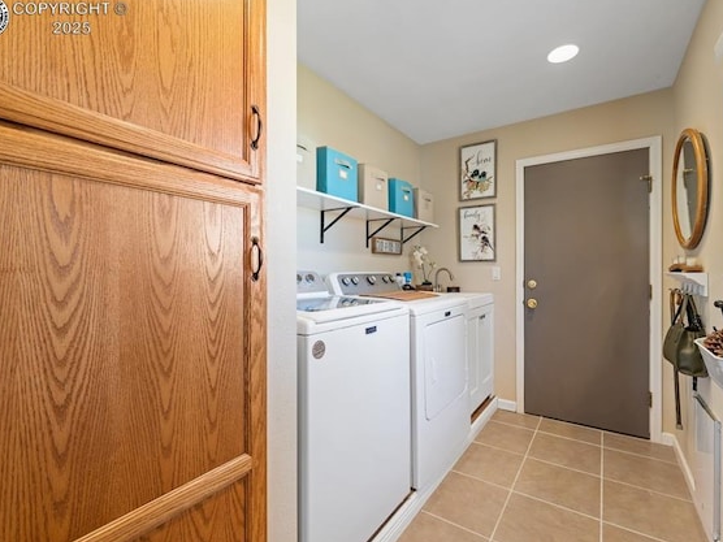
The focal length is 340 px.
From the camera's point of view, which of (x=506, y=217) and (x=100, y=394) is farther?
(x=506, y=217)

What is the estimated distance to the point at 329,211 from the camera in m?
2.23

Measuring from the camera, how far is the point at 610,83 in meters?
2.11

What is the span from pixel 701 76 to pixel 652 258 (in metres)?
1.14

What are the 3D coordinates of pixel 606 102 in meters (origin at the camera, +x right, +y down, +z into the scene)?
(1.78, -1.23, 2.34)

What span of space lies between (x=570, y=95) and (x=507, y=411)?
246cm

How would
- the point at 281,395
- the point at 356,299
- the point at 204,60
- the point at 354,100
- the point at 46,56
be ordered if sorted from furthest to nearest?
the point at 354,100 → the point at 356,299 → the point at 281,395 → the point at 204,60 → the point at 46,56

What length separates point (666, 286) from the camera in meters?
2.11

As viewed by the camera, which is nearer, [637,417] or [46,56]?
[46,56]

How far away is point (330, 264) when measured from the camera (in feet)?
7.48

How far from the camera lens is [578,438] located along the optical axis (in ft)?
7.50

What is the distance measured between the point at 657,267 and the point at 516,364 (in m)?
1.20

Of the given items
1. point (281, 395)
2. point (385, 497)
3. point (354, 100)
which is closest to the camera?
point (281, 395)

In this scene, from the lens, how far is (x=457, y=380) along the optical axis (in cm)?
209

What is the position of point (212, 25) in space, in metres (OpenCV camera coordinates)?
(-0.34, -0.56, 0.79)

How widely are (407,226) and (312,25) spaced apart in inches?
64.9

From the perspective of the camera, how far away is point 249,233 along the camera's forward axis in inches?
34.6

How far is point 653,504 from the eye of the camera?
64.2 inches

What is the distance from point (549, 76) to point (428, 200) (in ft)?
3.95

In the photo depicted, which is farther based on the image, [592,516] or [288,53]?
[592,516]

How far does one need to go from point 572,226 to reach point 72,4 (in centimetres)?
281

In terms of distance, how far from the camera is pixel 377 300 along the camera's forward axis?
1.84 metres

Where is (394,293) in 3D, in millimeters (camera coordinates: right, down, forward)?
(244, 157, 2381)
